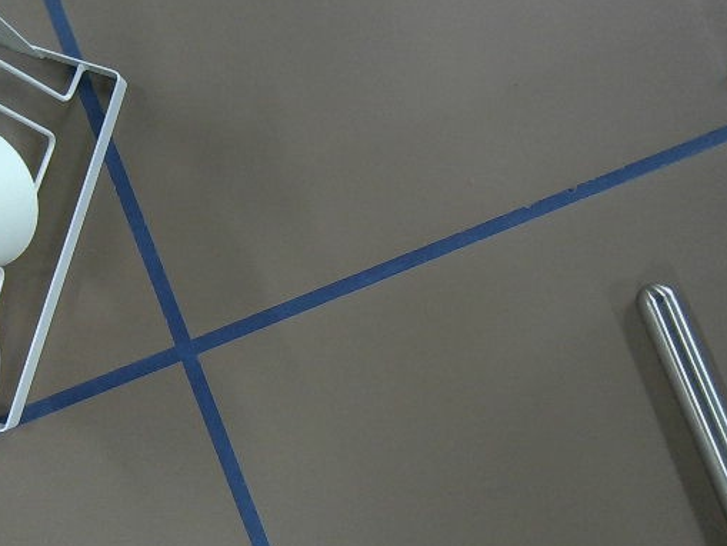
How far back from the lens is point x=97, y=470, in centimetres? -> Close to 40.9 cm.
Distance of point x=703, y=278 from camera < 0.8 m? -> Yes
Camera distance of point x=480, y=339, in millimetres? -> It's roughly 422 mm from the lens.
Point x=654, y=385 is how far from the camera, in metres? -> Close to 0.423 m.
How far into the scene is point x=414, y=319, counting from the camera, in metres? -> That's 0.421 m.
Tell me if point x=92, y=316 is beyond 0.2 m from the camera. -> Yes
